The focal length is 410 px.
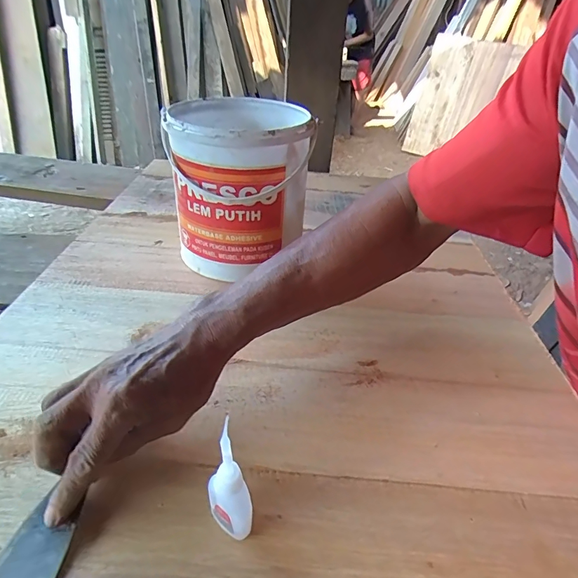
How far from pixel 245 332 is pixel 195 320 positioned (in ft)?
0.134

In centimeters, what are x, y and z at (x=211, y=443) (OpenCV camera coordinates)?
(-6.5, 13.0, 34.2)

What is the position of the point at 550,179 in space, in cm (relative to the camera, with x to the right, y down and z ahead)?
(18.4, -7.7, 28.8)

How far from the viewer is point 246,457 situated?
33.1 centimetres

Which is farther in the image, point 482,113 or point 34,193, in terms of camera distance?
point 34,193

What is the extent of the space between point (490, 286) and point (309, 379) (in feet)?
1.036

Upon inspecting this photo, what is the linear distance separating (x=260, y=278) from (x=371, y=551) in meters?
0.217

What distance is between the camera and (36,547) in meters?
0.267

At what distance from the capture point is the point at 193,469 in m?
0.319

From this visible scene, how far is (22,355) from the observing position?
1.350 feet

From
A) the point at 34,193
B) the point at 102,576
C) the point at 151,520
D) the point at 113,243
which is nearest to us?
the point at 102,576

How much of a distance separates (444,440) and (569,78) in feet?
0.916

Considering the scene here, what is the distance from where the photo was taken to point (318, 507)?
0.302 m

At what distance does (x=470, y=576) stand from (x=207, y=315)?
257mm

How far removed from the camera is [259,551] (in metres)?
0.275

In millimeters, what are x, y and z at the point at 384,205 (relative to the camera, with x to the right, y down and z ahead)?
(84, -74, 363)

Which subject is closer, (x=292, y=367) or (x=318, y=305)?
(x=318, y=305)

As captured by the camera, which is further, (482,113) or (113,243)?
(113,243)

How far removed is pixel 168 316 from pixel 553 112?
39.7 cm

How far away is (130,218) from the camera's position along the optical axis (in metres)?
0.663

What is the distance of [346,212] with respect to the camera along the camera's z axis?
1.239 feet

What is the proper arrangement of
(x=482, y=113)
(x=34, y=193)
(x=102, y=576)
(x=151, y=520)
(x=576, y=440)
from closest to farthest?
(x=102, y=576), (x=151, y=520), (x=482, y=113), (x=576, y=440), (x=34, y=193)

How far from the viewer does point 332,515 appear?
0.978 feet
